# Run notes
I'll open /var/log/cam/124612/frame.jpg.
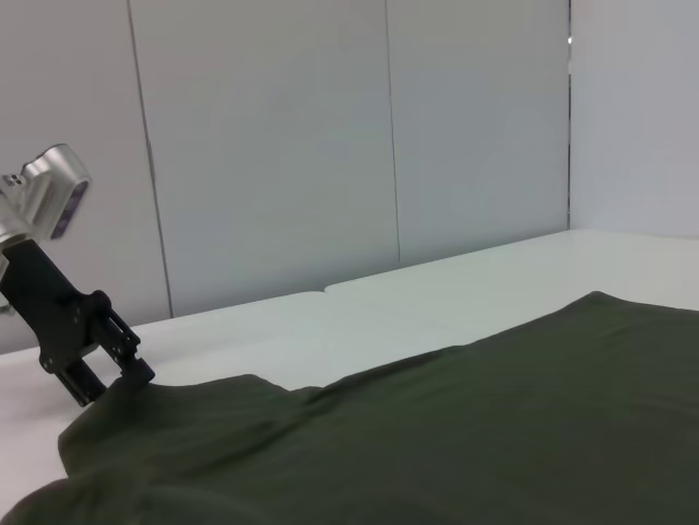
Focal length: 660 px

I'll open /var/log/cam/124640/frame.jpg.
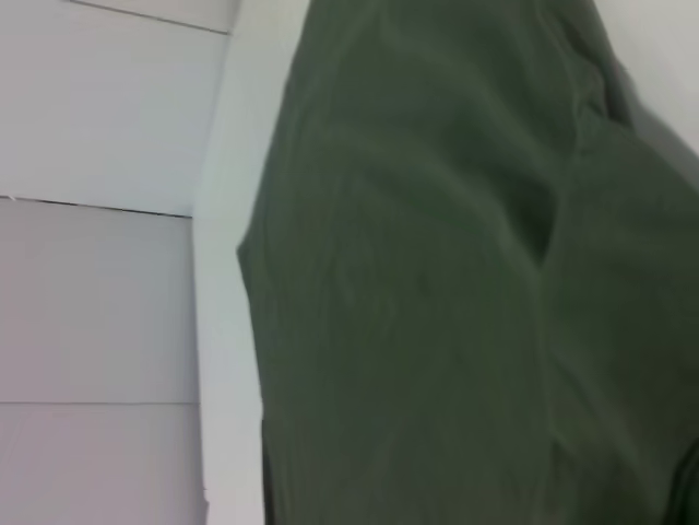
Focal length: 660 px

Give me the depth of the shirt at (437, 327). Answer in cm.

~34.3cm

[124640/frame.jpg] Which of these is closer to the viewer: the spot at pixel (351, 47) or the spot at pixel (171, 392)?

the spot at pixel (351, 47)

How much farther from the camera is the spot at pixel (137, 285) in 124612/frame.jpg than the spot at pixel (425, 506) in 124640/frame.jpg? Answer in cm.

54.8cm

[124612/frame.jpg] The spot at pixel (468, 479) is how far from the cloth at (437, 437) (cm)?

~5.9cm

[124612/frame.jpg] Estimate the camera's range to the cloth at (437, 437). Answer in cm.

~47.2cm

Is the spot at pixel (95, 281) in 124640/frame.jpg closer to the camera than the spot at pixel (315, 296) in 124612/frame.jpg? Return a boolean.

false

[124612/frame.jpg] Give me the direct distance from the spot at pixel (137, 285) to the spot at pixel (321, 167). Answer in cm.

~32.4cm

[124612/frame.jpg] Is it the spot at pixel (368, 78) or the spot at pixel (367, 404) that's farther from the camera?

the spot at pixel (368, 78)

